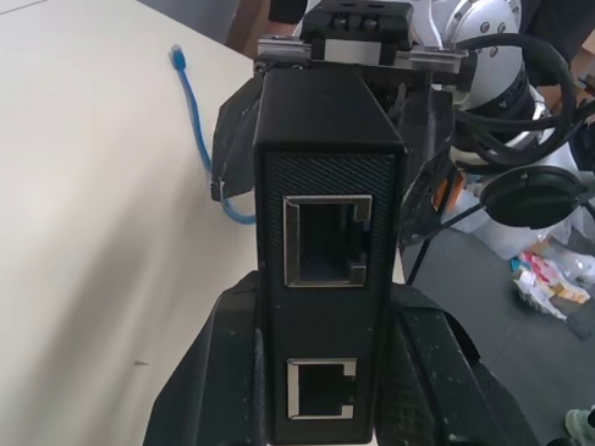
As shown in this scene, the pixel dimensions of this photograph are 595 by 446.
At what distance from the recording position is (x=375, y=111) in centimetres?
8.2

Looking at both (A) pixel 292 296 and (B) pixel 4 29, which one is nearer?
(A) pixel 292 296

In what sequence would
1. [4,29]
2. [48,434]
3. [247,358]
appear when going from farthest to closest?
[4,29]
[48,434]
[247,358]

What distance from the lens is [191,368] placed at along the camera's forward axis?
67 millimetres

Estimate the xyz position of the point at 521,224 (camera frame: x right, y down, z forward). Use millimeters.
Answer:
(154, 1, 339)

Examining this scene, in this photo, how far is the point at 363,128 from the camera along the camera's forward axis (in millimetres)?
74

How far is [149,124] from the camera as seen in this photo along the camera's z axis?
372mm

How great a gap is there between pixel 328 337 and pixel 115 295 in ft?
0.599

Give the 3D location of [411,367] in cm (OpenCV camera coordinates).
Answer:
(1.6, 2.0, 6.7)

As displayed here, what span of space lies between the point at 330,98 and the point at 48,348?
0.170 metres

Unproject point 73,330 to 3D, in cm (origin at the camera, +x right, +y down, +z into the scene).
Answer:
(-9.9, 4.8, 20.6)

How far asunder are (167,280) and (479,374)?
0.693 feet

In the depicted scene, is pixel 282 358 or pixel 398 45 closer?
pixel 282 358

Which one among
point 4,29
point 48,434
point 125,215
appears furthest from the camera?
point 4,29

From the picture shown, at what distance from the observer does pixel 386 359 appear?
0.252 feet

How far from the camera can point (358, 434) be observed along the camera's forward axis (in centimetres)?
8.2

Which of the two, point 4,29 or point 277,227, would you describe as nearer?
point 277,227

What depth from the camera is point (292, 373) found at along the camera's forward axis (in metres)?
0.078

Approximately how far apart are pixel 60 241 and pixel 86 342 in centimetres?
6.3

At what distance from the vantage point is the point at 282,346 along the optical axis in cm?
7.6

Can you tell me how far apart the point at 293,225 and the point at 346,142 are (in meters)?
0.014

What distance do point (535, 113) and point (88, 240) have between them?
0.295 metres

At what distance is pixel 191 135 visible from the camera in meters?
0.391
